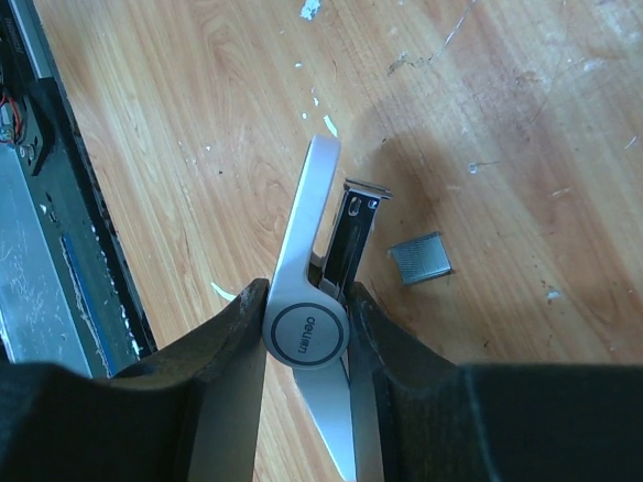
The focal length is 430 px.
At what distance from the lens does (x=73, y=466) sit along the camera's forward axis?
39mm

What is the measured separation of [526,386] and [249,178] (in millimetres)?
167

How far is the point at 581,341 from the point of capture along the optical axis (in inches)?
4.27

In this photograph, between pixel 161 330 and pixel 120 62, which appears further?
pixel 161 330

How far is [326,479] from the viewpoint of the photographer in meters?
0.194

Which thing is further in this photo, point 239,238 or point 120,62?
point 120,62

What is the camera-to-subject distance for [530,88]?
10.4cm

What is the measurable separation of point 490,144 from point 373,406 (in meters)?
0.079

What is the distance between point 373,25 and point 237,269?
12.5cm

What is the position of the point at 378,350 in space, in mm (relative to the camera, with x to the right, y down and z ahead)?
(11, 22, 85)

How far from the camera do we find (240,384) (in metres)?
0.094

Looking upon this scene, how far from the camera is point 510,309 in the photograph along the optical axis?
0.120 metres

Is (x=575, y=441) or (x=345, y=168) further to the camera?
(x=345, y=168)

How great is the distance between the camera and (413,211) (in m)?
0.135

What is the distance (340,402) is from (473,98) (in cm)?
10.0

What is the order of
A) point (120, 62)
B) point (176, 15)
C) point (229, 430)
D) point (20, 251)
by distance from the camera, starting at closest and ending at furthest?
point (229, 430) < point (176, 15) < point (120, 62) < point (20, 251)

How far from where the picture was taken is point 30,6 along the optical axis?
351mm

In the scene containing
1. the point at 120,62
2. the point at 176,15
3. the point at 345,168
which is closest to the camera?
the point at 345,168

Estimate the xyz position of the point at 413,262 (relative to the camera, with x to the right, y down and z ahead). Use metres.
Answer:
(0.030, 0.007, 0.138)

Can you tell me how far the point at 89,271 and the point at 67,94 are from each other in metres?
0.140

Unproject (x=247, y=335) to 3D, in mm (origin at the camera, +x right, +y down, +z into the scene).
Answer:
(-17, 22, 100)

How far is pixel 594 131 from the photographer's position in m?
0.097

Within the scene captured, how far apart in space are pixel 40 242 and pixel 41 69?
0.172m
